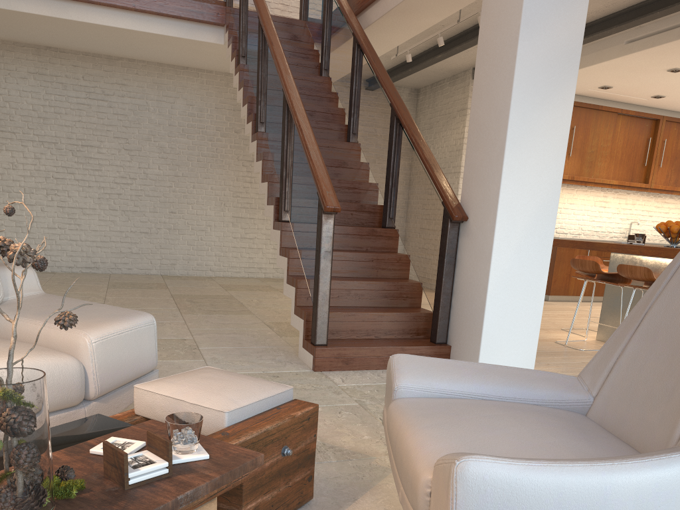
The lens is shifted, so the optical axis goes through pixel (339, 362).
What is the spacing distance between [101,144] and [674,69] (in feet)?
23.2

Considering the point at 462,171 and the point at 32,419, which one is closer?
the point at 32,419

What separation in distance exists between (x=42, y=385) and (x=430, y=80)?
885 centimetres

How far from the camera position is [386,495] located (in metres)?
2.13

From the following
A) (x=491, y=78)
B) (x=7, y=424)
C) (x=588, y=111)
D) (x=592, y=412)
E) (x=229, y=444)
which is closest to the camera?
(x=7, y=424)

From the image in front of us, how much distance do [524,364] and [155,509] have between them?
10.4ft

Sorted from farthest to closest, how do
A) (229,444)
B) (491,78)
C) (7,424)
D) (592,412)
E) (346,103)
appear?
(346,103), (491,78), (592,412), (229,444), (7,424)

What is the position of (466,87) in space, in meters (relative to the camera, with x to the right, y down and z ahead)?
(1.72, -3.74, 7.85)

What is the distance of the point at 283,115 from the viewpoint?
4.36 meters

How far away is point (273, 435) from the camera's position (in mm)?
1757

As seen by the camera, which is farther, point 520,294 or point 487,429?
point 520,294

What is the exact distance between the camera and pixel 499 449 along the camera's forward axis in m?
1.46

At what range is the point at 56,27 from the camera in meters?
6.54

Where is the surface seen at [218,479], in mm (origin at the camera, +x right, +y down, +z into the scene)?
(-277, 264, 1317)

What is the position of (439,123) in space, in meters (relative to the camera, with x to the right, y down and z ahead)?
(1.47, -3.54, 8.54)

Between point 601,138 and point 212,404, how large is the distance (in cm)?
830

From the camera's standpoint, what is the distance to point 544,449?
4.85ft

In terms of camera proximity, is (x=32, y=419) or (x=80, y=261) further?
(x=80, y=261)

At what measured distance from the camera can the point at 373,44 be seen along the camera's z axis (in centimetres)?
639

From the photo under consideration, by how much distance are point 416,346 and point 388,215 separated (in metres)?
1.39

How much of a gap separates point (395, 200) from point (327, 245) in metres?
1.35

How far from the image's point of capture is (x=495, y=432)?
1.57 meters

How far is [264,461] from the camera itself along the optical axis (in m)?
1.74
